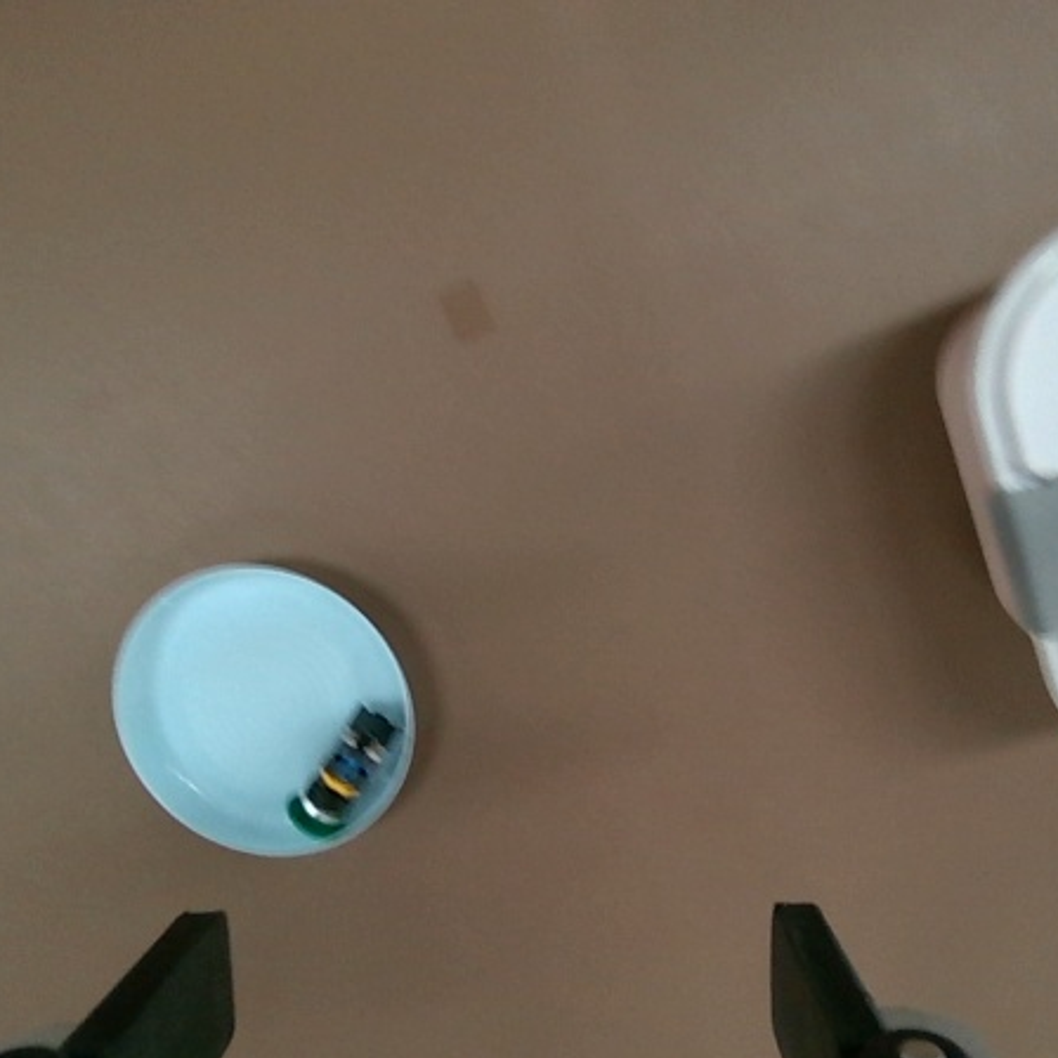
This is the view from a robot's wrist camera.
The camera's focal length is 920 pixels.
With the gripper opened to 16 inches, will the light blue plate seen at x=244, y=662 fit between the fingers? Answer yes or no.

Yes.

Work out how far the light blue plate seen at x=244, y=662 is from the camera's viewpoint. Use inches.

22.1 inches.

